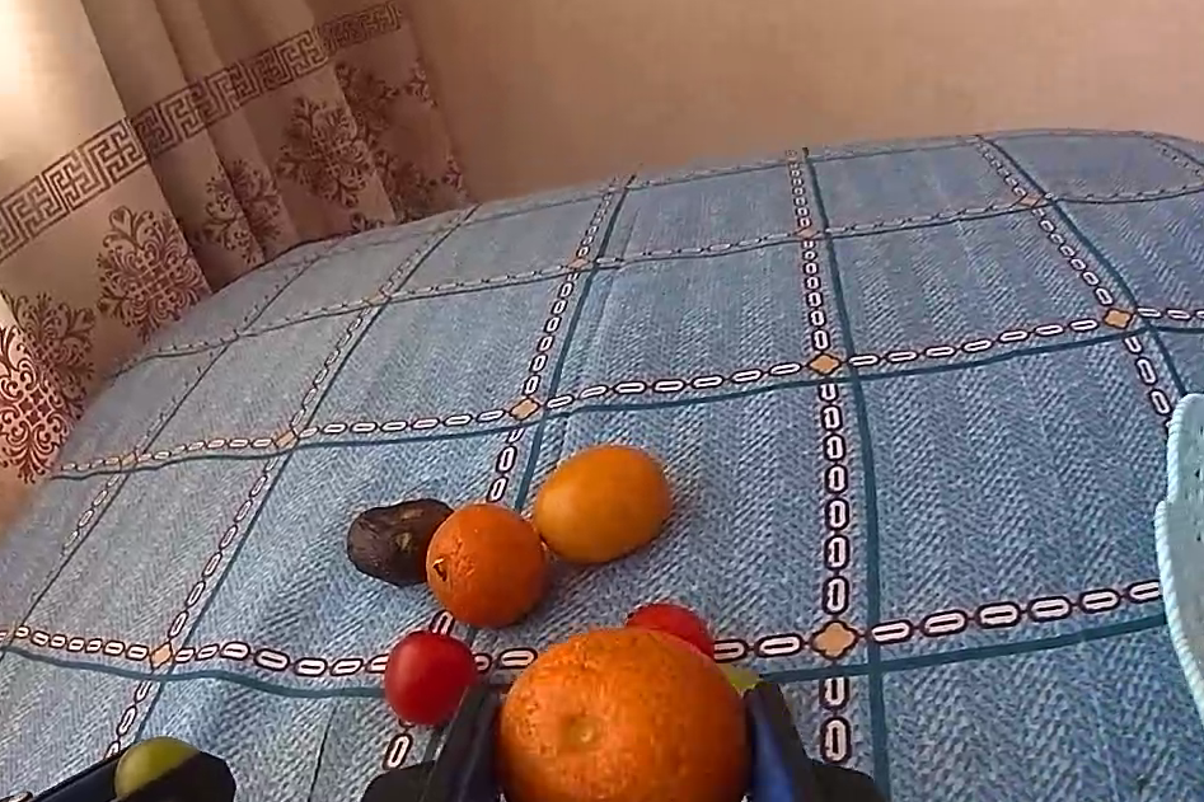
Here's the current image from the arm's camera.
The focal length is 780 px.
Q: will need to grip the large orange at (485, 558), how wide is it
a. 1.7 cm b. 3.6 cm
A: b.
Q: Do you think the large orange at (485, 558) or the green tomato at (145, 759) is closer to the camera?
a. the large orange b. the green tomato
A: b.
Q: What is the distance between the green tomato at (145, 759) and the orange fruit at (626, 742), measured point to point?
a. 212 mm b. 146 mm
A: b.
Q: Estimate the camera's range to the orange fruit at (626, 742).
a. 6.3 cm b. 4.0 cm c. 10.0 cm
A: c.
